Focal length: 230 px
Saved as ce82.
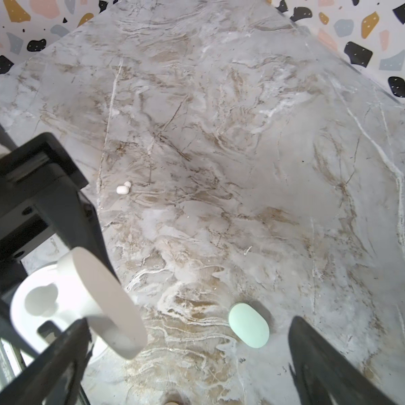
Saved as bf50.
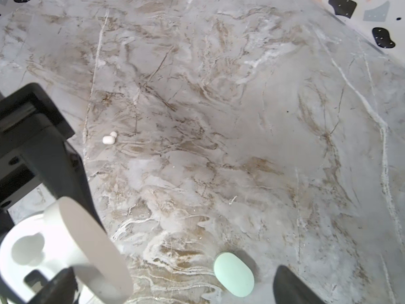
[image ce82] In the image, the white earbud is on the left.
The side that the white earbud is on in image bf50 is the left.
